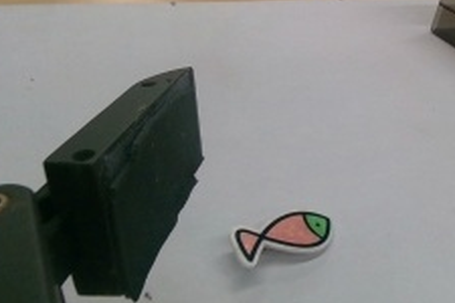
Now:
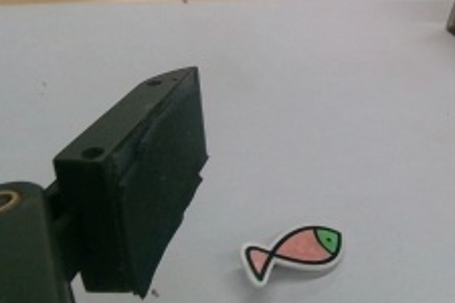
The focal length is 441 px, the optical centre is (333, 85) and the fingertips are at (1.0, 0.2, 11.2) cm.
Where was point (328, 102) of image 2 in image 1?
[316, 97]
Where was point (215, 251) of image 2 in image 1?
[206, 235]
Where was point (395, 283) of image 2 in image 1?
[383, 266]
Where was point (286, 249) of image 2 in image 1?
[275, 232]
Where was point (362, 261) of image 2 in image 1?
[351, 245]
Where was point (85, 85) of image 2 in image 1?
[73, 81]
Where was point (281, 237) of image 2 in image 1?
[271, 221]
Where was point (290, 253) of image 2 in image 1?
[279, 236]
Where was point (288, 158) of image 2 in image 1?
[277, 149]
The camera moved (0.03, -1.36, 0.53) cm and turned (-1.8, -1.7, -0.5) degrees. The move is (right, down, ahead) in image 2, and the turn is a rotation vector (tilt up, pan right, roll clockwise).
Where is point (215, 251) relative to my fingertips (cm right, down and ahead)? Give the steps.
Match in image 1: (206, 235)
Lens distortion: small
Corrected for the turn = (206, 235) rotated by (1.8, 1.7, 0.5) degrees = (220, 218)
Shift in y = 218 − 251 = -33 px
Pixels from centre = 218 − 85 = 133 px
Depth = (focal length × move down − pixels from centre × move ahead) ÷ shift = (441 × (-1.36) − 133 × 0.53) ÷ (-33) = (-599.76 − 70.49) ÷ (-33) = -670.25 ÷ (-33) = 20.3 cm
Right of the camera = (x − centre x) × depth ÷ focal length = (215 − 333) × 20.3 ÷ 441 = -5.4 cm
Down from the camera = (y − centre y) × depth ÷ focal length = (251 − 85) × 20.3 ÷ 441 = 7.6 cm
Offset = (right, down, depth) − fingertips = (-5.4, 7.6, 20.3) − (1.0, 0.2, 11.2) = (-6.4, 7.4, 9.1) cm
Would closing now pinch that exact spot? no
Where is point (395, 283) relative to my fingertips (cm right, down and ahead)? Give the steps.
Match in image 1: (383, 266)
Lens distortion: small
Corrected for the turn = (383, 266) rotated by (1.8, 1.7, 0.5) degrees = (394, 251)
Shift in y = 251 − 283 = -32 px
Pixels from centre = 251 − 85 = 166 px
Depth = (focal length × move down − pixels from centre × move ahead) ÷ shift = (441 × (-1.36) − 166 × 0.53) ÷ (-32) = (-599.76 − 87.98) ÷ (-32) = -687.74 ÷ (-32) = 21.5 cm
Right of the camera = (x − centre x) × depth ÷ focal length = (395 − 333) × 21.5 ÷ 441 = 3.0 cm
Down from the camera = (y − centre y) × depth ÷ focal length = (283 − 85) × 21.5 ÷ 441 = 9.7 cm
Offset = (right, down, depth) − fingertips = (3.0, 9.7, 21.5) − (1.0, 0.2, 11.2) = (2.0, 9.5, 10.3) cm
Would closing now pinch that exact spot? no
